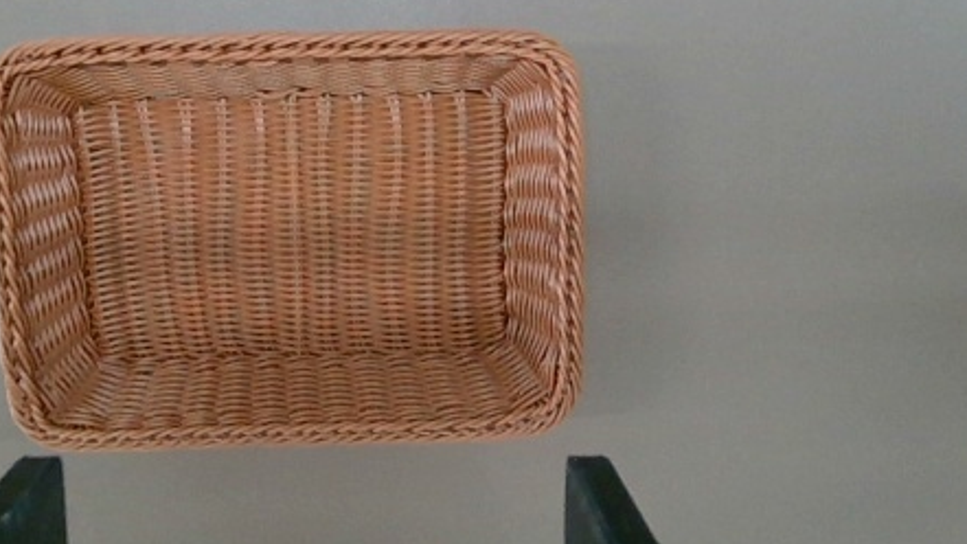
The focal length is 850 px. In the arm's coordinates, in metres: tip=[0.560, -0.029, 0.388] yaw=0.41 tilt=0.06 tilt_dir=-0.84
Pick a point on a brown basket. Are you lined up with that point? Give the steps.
Brown basket: pixel (264, 238)
Spot straight below the gripper: (343, 163)
Offset right in the picture ≈ -0.052 m
Offset up in the picture ≈ -0.047 m
Picture right, in the arm's axes = (cos(yaw), sin(yaw)) = (cos(0.41), sin(0.41)) = (0.917, 0.399)
Picture up, in the arm's axes = (-sin(yaw), cos(yaw)) = (-0.399, 0.917)
Move = offset right * picture right + offset up * picture up = -0.052 * (0.917, 0.399) + (-0.047) * (-0.399, 0.917) = (-0.029, -0.064) m
New position = tip + move = (0.560, -0.029) + (-0.029, -0.064) = (0.531, -0.093) m
Distance to move = sqrt((-0.029)^2 + (-0.064)^2) = 0.070 m
Lined up (within 0.02 m)? 0.070 >= 0.02, so no
